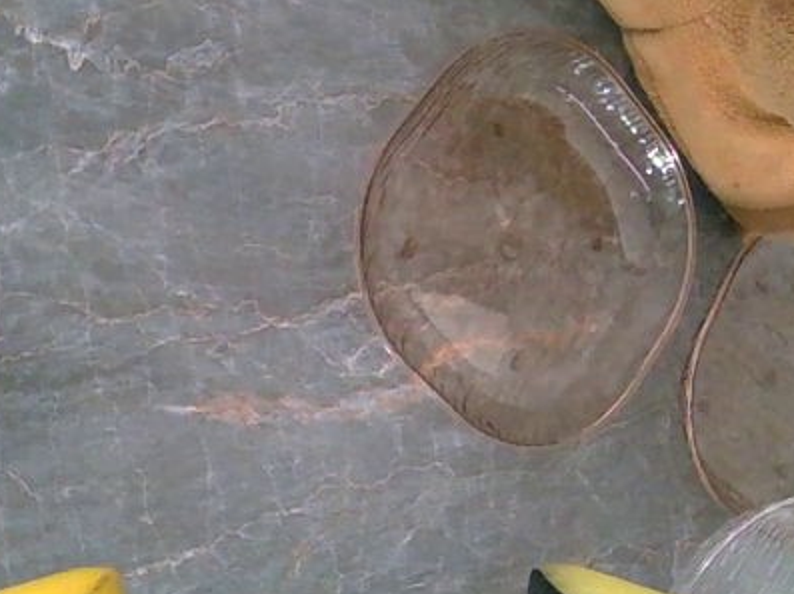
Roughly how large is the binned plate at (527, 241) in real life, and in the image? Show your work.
Real size ~ 14.0 cm
Edge pixels: (410, 366), (649, 116)
Apparent size = sqrt((649 - 410)**2 + (366 - 116)**2) = 346 px
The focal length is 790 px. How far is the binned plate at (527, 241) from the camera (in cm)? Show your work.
Depth = focal length * real size / apparent size = 790 * 14.0 / 346 = 32.0 cm
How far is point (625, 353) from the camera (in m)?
0.33
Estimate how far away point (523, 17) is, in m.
0.31
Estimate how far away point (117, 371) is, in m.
0.25
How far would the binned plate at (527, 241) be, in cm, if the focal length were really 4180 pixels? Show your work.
Depth = focal length * real size / apparent size = 4180 * 14.0 / 346 = 169.1 cm
